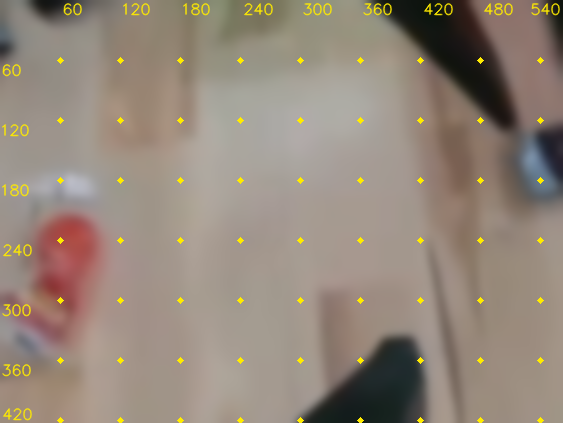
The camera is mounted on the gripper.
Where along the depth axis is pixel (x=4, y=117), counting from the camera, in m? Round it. Approximately 0.39 m.
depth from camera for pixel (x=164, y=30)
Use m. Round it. Approximately 0.40 m.
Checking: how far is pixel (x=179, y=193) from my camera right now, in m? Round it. Approximately 0.35 m.
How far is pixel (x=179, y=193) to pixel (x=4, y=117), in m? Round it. Approximately 0.09 m.
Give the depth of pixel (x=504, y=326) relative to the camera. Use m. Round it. Approximately 0.29 m.
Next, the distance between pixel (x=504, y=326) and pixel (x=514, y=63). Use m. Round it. Approximately 0.12 m.
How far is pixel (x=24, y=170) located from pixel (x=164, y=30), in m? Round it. Approximately 0.09 m.
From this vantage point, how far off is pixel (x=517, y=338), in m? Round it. Approximately 0.29 m.
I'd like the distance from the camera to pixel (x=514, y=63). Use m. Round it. Approximately 0.35 m.
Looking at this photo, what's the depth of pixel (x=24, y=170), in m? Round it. Approximately 0.38 m.
